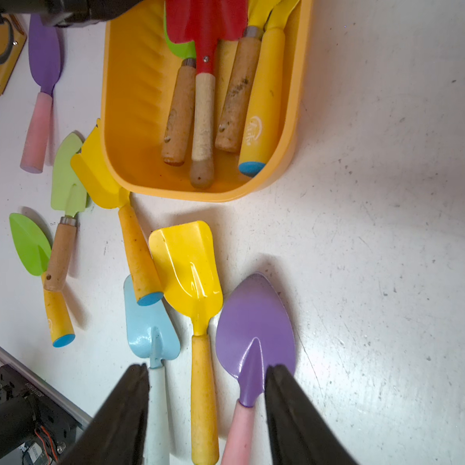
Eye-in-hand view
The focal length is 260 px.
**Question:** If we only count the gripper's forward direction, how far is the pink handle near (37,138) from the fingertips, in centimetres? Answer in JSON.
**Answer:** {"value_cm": 29.6}

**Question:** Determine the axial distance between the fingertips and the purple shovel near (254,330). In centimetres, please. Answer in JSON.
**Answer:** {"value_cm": 10.3}

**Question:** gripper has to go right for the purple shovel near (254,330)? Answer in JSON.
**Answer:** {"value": true}

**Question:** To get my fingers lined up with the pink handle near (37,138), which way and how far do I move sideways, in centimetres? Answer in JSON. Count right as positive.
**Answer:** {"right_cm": -23.5}

